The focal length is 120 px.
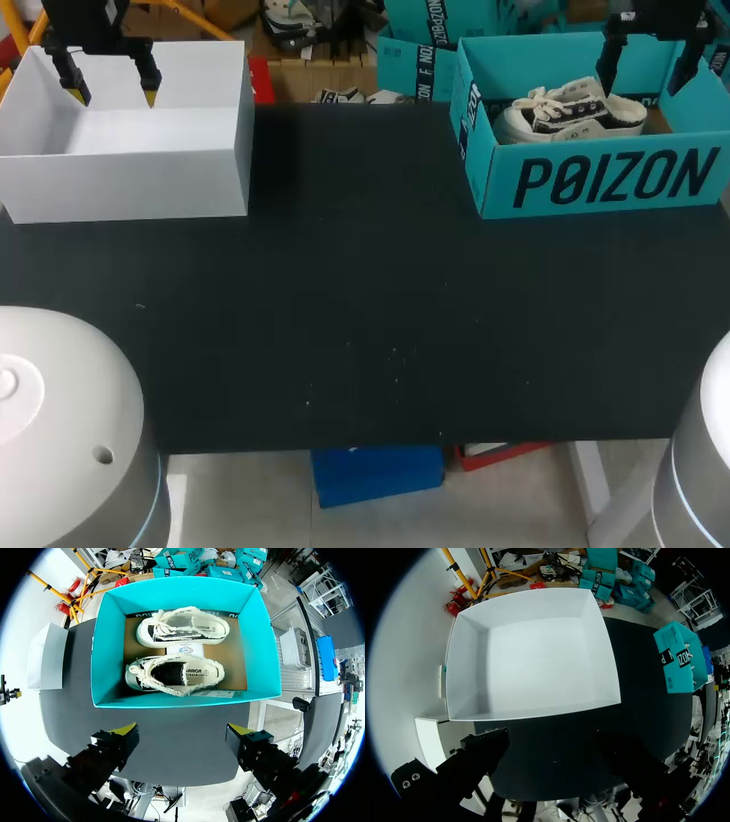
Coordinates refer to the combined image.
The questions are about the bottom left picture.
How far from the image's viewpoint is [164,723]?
0.349 metres

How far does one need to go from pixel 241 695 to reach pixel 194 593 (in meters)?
0.280

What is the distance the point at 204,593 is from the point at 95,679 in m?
0.336

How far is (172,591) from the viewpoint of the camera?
0.785ft

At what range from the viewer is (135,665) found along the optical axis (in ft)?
0.880

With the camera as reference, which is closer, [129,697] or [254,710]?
[129,697]

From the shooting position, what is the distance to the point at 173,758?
351mm

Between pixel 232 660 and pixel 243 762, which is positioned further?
pixel 232 660

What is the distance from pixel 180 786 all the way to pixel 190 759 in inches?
6.57

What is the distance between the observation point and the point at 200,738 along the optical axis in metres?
0.350

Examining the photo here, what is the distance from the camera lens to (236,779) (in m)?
1.092

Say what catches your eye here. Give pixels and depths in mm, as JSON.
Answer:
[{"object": "shoebox", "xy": [114, 640], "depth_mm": 280}]

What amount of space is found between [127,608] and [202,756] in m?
0.539

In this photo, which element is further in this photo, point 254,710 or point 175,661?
point 254,710

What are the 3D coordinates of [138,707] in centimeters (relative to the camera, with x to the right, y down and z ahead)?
(-7.7, 3.9, 19.3)

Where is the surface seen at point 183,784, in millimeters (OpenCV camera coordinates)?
(0, 402, 355)

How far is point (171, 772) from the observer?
0.353 meters

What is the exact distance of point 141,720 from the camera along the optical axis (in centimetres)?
34.8
